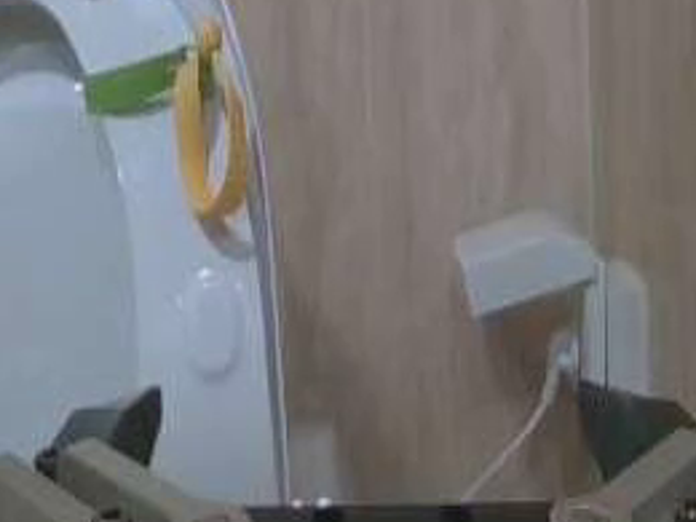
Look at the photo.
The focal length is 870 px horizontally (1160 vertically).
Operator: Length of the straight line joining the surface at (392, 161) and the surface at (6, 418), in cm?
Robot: about 41.4 centimeters
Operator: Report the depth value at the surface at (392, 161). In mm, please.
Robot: about 864 millimeters
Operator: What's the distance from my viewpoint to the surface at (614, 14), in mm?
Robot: about 794 millimeters
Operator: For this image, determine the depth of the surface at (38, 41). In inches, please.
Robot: about 23.7 inches
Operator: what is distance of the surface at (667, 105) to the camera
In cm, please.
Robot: about 68.9 centimeters
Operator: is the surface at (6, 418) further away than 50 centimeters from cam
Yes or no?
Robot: yes
